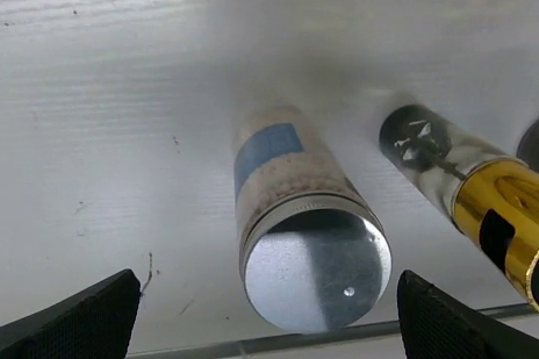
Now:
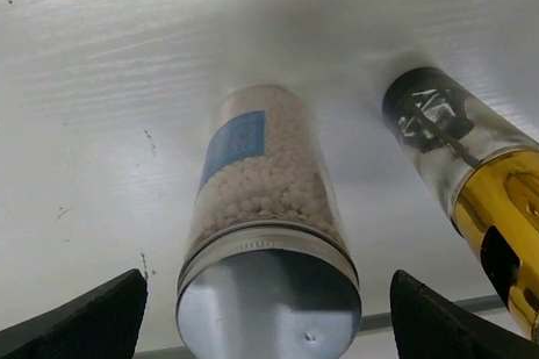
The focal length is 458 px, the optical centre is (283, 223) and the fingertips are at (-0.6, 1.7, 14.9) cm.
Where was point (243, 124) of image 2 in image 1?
[276, 132]
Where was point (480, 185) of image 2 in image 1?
[474, 187]
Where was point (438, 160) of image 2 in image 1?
[434, 176]
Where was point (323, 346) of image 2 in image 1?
[355, 301]
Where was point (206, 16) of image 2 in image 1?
[242, 45]
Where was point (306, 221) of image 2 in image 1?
[346, 195]
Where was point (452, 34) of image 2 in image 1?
[437, 81]
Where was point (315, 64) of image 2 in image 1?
[327, 95]
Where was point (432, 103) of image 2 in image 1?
[425, 131]
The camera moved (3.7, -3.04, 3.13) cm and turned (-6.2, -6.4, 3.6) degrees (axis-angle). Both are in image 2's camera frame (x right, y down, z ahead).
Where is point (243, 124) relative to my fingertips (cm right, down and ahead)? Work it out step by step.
Match in image 1: (276, 132)
Lens distortion: small
With the camera's turn undone = (276, 132) rotated by (6.2, 6.4, -3.6) degrees = (320, 78)
Parallax in x = 320 − 243 = 77 px
Pixels from centre = 320 − 283 = 37 px
Depth = (focal length × move right − pixels from centre × move ahead) ÷ parallax = (458 × 3.7 − 37 × 3.13) ÷ 77 = (1694.6 − 115.81) ÷ 77 = 1578.79 ÷ 77 = 20.5 cm
Right of the camera = (x − centre x) × depth ÷ focal length = (243 − 283) × 20.5 ÷ 458 = -1.8 cm
Down from the camera = (y − centre y) × depth ÷ focal length = (124 − 223) × 20.5 ÷ 458 = -4.4 cm
Offset = (right, down, depth) − fingertips = (-1.8, -4.4, 20.5) − (-0.6, 1.7, 14.9) = (-1.2, -6.1, 5.6) cm
Is that point where the fingertips would close? no
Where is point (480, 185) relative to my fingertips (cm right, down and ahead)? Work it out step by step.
Match in image 1: (474, 187)
Lens distortion: small
With the camera's turn undone = (474, 187) rotated by (6.2, 6.4, -3.6) degrees = (537, 118)
Parallax in y = 118 − 185 = -67 px
Pixels from centre = 118 − 223 = -105 px
Depth = (focal length × move down − pixels from centre × move ahead) ÷ parallax = (458 × (-3.04) − (-105) × 3.13) ÷ (-67) = (-1392.32 − (-328.65)) ÷ (-67) = -1063.67 ÷ (-67) = 15.9 cm
Right of the camera = (x − centre x) × depth ÷ focal length = (480 − 283) × 15.9 ÷ 458 = 6.8 cm
Down from the camera = (y − centre y) × depth ÷ focal length = (185 − 223) × 15.9 ÷ 458 = -1.3 cm
Offset = (right, down, depth) − fingertips = (6.8, -1.3, 15.9) − (-0.6, 1.7, 14.9) = (7.4, -3.0, 1.0) cm
Is that point where the fingertips would close? no
